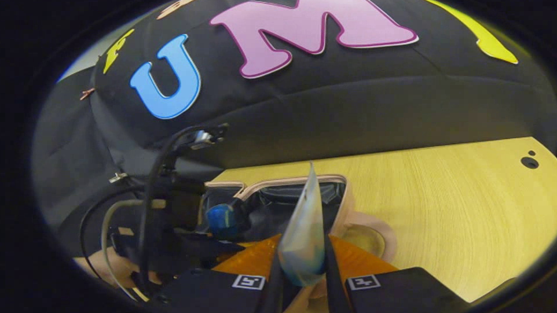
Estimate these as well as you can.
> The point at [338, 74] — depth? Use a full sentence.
The photo places the point at [338, 74] at a depth of 29.4 centimetres.
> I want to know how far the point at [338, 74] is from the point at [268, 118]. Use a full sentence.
A straight line from the point at [338, 74] to the point at [268, 118] would be 20.9 centimetres long.
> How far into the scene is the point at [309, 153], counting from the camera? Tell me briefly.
The depth at the point at [309, 153] is 48.8 centimetres.
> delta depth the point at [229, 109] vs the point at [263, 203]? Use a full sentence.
The difference in camera distance, the point at [229, 109] minus the point at [263, 203], is 6.0 centimetres.
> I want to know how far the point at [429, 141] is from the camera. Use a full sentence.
The distance between the lens and the point at [429, 141] is 30.3 centimetres.
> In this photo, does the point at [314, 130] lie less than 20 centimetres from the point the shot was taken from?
Nope
